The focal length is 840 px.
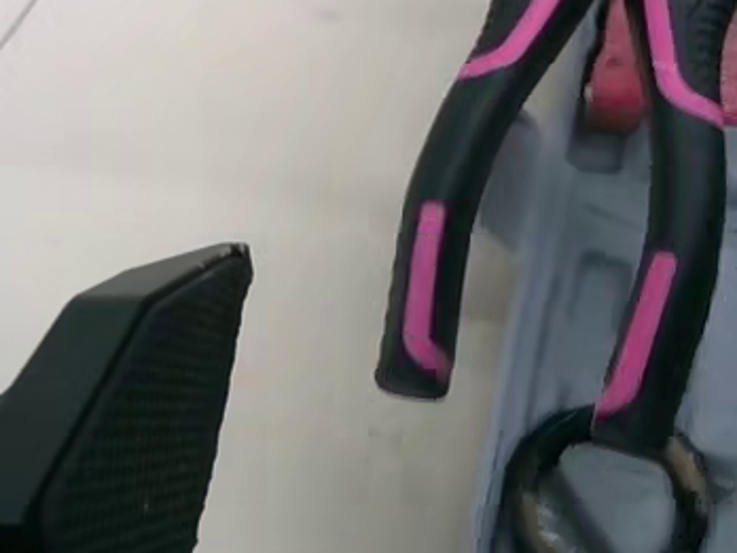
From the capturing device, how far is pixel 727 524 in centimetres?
18.8

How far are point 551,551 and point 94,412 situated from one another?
0.143 meters

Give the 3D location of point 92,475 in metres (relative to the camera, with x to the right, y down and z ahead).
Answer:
(-0.020, 0.015, 0.067)

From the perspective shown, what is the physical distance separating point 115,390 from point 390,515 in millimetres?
152

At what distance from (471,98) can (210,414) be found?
80 mm

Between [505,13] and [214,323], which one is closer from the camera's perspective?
[214,323]

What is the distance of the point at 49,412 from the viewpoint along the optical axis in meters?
0.067

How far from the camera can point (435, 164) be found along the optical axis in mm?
146

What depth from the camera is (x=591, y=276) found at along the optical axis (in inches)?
8.61

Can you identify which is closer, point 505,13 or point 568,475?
point 505,13

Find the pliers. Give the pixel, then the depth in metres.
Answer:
(680, 96), 0.142 metres

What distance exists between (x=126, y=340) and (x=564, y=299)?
0.159 meters

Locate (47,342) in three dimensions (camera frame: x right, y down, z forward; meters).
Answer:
(-0.027, 0.005, 0.074)

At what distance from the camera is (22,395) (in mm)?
69

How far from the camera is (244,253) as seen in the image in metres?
0.104

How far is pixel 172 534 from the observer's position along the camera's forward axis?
0.082 metres

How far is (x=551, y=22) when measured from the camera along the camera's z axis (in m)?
0.153
